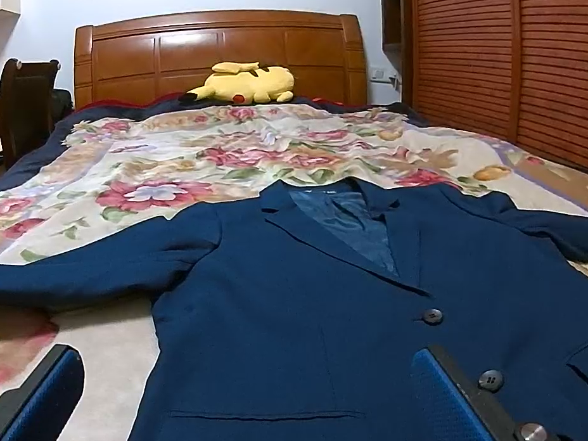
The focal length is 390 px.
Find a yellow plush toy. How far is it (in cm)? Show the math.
Pixel: (232, 82)
Opposite edges: (204, 83), (294, 83)
Size in pixels = 294 - 204 = 90 px
Actual size: about 37.7 cm
Distance from the camera = focal length * actual size / size in pixels = 390 * 37.7 / 90 = 163.4 cm
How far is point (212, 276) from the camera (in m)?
0.370
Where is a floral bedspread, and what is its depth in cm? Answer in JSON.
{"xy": [120, 173], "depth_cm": 76.1}
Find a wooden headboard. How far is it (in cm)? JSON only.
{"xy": [140, 59], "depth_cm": 162.8}
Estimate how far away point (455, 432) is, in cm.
7.7
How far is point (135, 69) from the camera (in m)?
1.637
